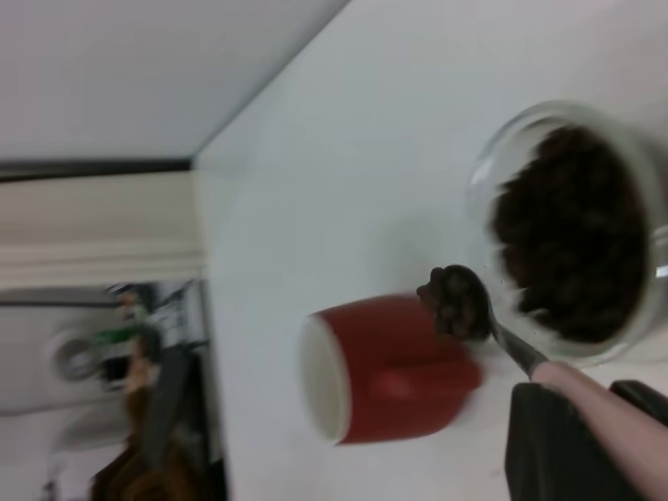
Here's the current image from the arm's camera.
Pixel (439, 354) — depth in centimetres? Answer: Around 36.4 cm
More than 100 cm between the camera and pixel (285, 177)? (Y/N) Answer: N
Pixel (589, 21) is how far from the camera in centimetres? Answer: Around 28.6 cm
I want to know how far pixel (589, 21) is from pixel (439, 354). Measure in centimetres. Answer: Around 18.6 cm
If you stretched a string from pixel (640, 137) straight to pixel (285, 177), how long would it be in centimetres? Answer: Around 40.6 cm
